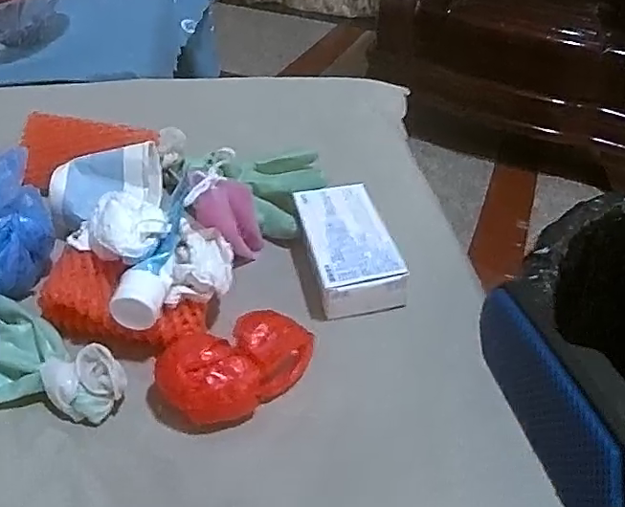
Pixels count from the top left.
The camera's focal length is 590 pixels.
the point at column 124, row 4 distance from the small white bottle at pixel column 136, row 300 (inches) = 27.5
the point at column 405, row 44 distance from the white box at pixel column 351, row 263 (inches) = 44.7
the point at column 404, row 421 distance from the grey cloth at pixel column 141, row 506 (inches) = 5.9
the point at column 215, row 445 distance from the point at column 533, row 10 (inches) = 56.5
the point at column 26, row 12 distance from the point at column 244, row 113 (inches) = 12.9
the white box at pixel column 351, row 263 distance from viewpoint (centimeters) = 38.2
